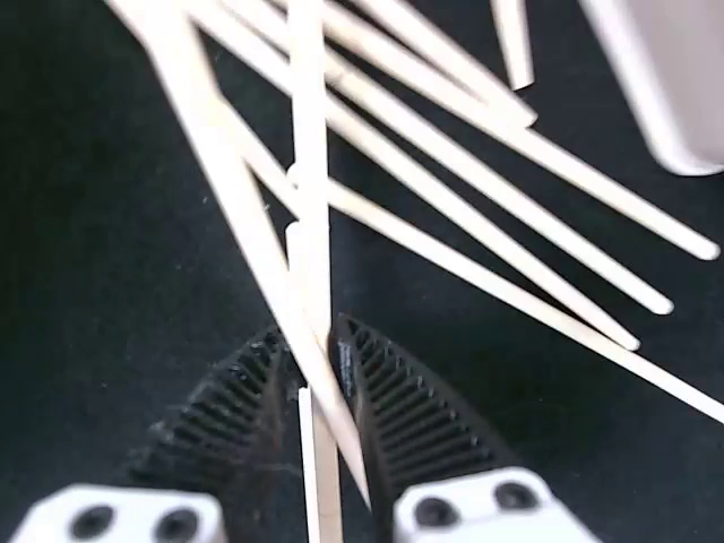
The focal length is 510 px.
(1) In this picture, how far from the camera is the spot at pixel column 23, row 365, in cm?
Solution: 15
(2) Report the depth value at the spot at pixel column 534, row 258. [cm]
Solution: 16
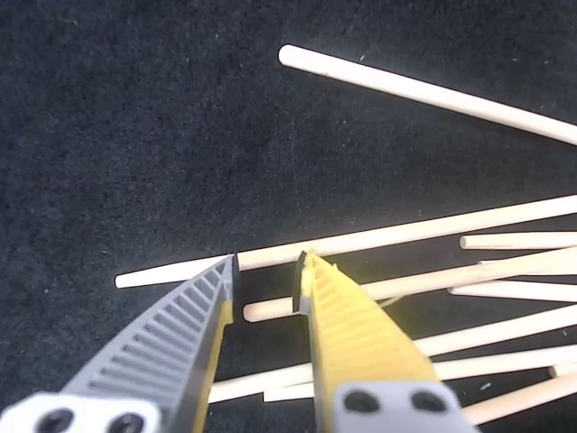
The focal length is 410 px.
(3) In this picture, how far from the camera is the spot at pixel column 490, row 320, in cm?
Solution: 14
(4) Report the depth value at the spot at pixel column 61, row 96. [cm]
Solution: 13
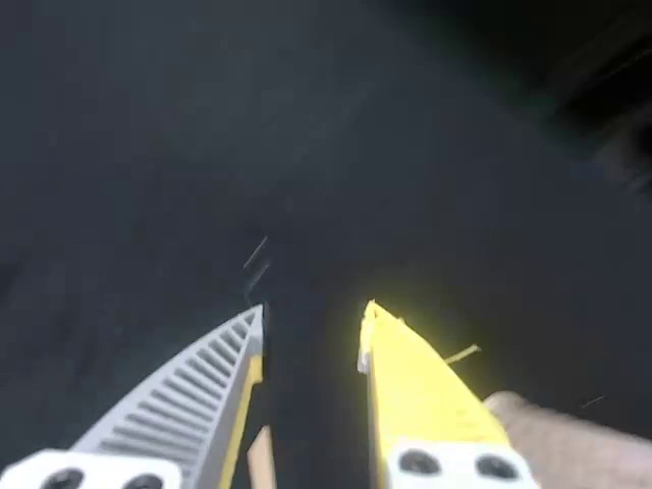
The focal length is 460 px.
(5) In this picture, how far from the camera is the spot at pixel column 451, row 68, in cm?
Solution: 44
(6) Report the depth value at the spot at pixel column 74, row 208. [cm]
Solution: 34
